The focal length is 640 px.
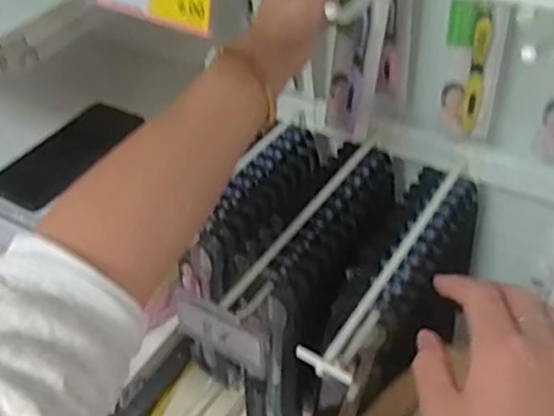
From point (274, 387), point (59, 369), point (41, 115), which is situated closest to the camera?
point (59, 369)

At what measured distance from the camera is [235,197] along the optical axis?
0.608 meters

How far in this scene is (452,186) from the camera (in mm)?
584

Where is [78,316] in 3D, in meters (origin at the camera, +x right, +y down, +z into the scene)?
(-0.092, 0.050, 0.292)

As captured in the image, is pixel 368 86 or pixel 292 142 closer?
pixel 368 86

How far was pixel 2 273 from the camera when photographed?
11.66 inches

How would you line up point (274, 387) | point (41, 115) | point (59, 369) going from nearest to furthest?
point (59, 369), point (274, 387), point (41, 115)

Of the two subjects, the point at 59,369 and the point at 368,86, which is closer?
the point at 59,369

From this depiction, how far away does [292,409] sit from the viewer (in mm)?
625

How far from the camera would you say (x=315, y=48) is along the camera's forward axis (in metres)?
0.640

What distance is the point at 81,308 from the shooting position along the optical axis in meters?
0.295

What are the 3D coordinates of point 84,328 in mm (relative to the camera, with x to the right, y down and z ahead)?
(-89, 55, 292)

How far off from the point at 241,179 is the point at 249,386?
0.203 meters

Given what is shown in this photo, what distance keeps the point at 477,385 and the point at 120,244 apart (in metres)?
0.192

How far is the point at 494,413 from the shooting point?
0.309 meters

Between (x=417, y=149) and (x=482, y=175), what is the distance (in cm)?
6.8

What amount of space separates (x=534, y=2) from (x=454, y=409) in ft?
0.645

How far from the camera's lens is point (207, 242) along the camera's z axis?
1.939 ft

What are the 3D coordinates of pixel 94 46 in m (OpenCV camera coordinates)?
(-0.293, -0.260, 1.006)

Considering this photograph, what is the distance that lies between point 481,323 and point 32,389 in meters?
0.212

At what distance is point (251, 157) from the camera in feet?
2.048

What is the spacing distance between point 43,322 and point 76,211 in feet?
0.242
